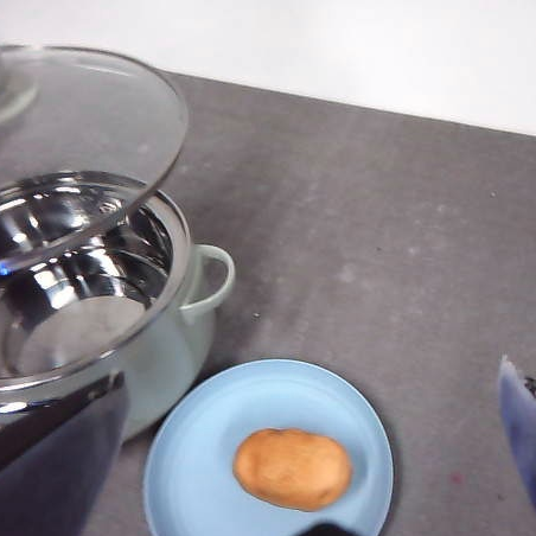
Robot, how far up or down in your own frame do you need to shift to line up with the plate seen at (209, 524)? Answer: Moving 0.262 meters down aligns it.
Sideways distance, fingertips to the plate? Answer: It's 0.086 meters to the left.
need to line the fingers up with the potato, which way, left or right? Answer: I'd say left.
How far is the plate in front of your fingers, counting only the gripper's forward direction? Answer: Something like 0.213 meters.
From what the wrist cam shows, up or down to be dead-on the potato? Answer: Down, in its own frame.
